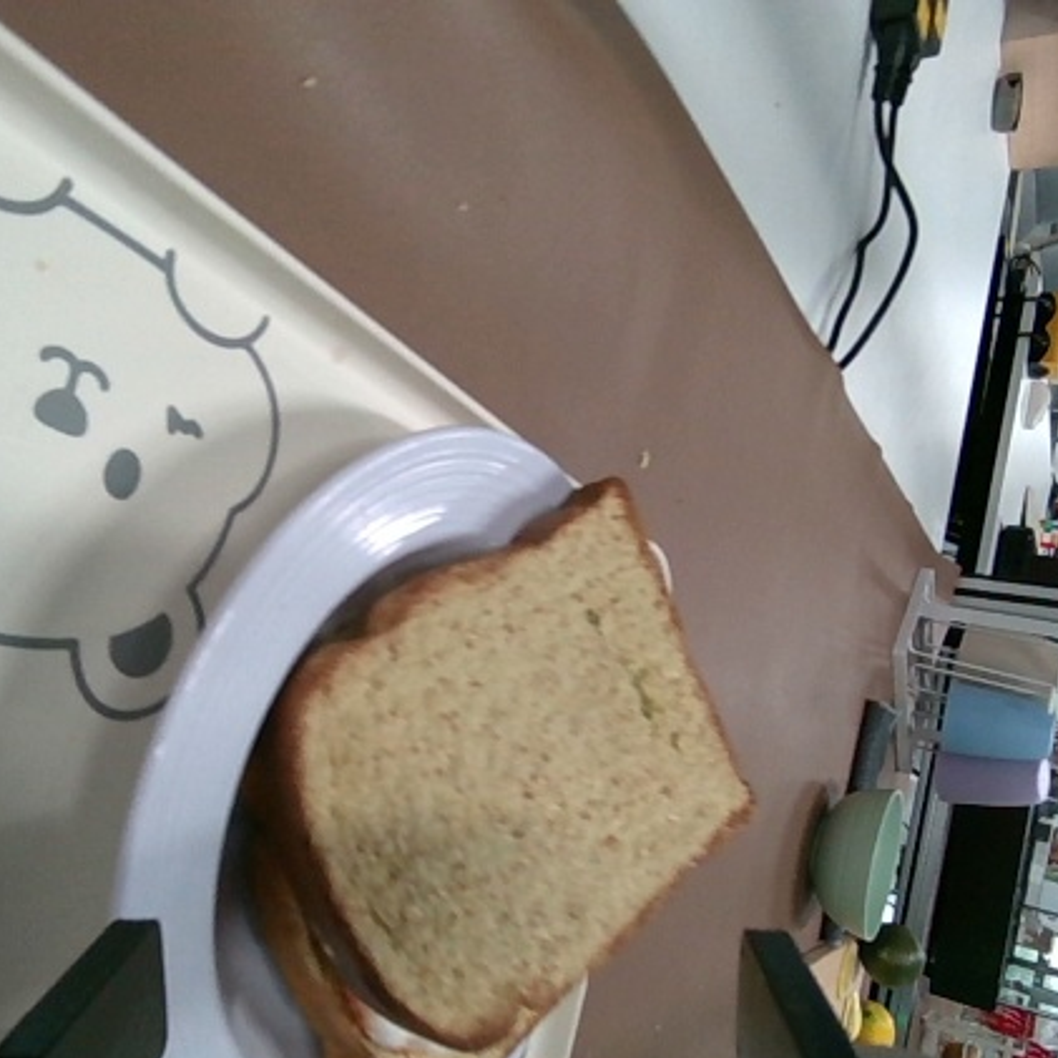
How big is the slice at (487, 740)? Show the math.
Real size ≈ 11.1 cm
Endpoints: (405, 586), (603, 957)
Size in pixels = √((603 - 405)² + (957 - 586)²) = 421 px
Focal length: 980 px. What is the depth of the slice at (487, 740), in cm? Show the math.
Depth = focal length × real size / size in pixels = 980 × 11.1 / 421 = 25.8 cm
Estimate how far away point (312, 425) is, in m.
0.254
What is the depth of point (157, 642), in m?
0.223
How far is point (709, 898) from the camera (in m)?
0.618
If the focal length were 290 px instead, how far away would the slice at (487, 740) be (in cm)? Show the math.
Depth = focal length × real size / size in pixels = 290 × 11.1 / 421 = 7.6 cm
